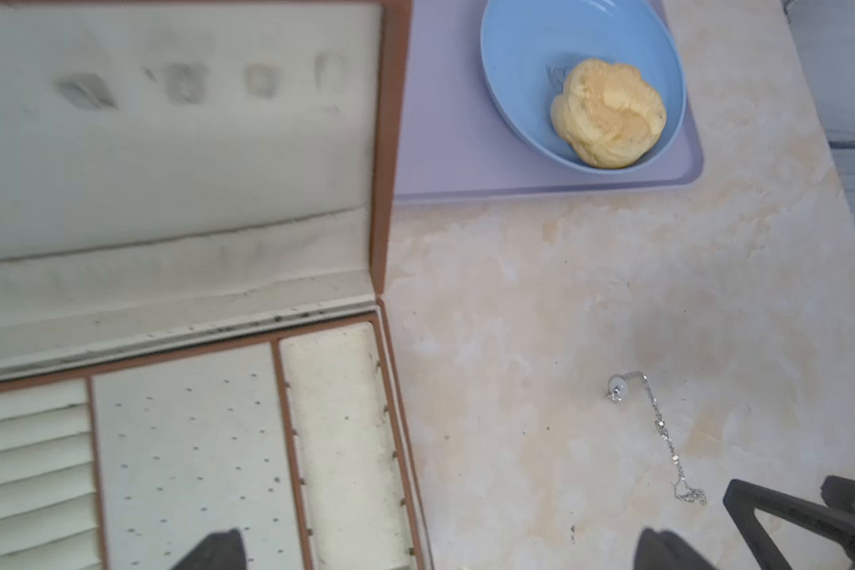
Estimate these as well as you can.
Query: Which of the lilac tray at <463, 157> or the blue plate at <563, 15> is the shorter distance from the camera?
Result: The lilac tray
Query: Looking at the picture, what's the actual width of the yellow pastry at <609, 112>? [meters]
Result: 0.089 m
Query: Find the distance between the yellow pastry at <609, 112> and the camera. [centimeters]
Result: 37.5 cm
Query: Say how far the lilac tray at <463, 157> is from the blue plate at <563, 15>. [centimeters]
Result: 18.2 cm
